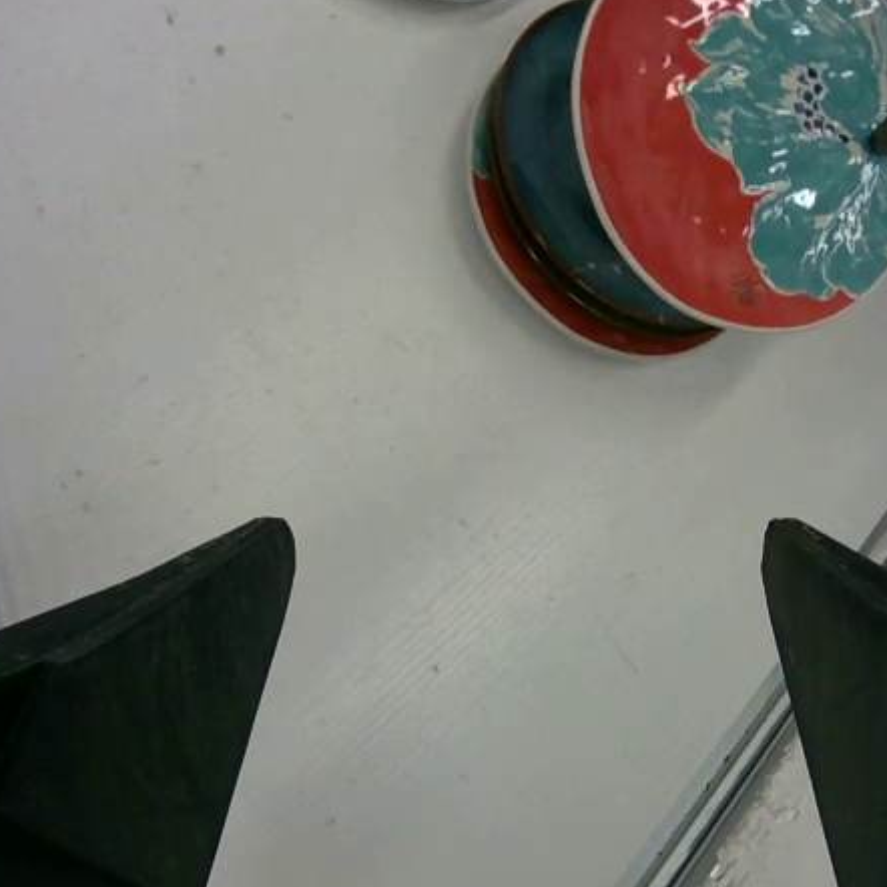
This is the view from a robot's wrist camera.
how far ahead of the gripper tips is the red-and-teal plate at pixel <735, 81> along its axis 32.7 centimeters.
Does the red-and-teal plate at pixel <735, 81> appear on the left or right relative to the tool tip? Right.
Estimate the distance between the fingertips and the round dark-rimmed plate at pixel <538, 167>. 31.9 centimeters.
